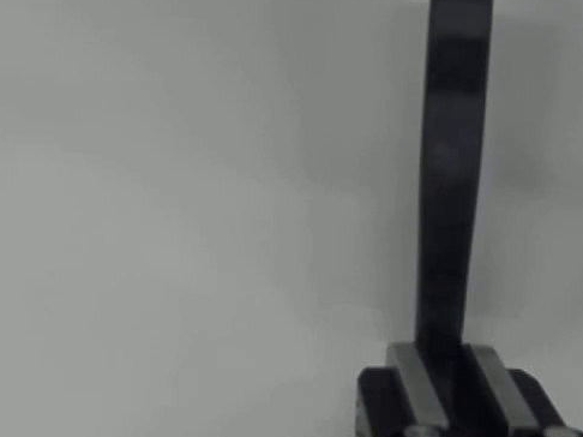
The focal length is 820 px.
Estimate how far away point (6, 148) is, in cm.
18.2
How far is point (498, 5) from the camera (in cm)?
16.9
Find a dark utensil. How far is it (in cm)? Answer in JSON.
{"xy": [457, 111], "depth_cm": 14.8}
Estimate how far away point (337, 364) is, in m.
0.18
